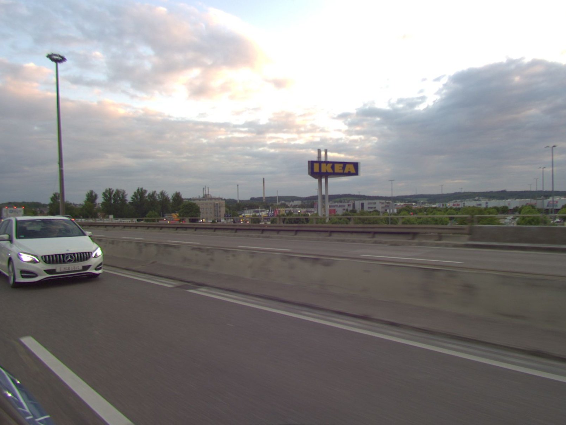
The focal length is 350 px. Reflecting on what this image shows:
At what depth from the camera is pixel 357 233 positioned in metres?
16.6

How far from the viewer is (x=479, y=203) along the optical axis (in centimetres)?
3941

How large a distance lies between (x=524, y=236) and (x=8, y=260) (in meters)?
15.4

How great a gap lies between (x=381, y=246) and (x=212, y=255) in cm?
771

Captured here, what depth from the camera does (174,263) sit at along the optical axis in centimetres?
972

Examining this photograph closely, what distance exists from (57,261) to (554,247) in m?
14.5

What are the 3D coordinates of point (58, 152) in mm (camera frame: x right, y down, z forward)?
(-43075, -11262, 69181)

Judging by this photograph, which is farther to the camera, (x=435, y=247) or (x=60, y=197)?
(x=60, y=197)

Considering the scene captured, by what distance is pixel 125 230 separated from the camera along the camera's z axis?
33158 mm

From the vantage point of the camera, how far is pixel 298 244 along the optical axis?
50.3 ft

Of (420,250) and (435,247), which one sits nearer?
(420,250)

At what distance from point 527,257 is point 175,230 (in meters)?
23.9

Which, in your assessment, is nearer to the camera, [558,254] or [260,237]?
[558,254]

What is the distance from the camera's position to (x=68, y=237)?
9964 millimetres

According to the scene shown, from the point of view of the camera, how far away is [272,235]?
1991 centimetres

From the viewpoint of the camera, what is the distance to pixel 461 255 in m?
10.2

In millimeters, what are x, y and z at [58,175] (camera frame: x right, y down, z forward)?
(-43017, -6890, 69149)

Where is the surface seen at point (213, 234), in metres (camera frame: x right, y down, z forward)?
(-4.56, 1.42, 23.45)

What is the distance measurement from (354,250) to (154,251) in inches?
256

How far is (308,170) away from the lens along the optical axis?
7954cm

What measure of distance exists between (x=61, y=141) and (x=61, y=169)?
16.7 feet

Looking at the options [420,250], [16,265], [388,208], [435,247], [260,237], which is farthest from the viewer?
[388,208]

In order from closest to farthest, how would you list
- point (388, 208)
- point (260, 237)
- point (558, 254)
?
point (558, 254)
point (260, 237)
point (388, 208)
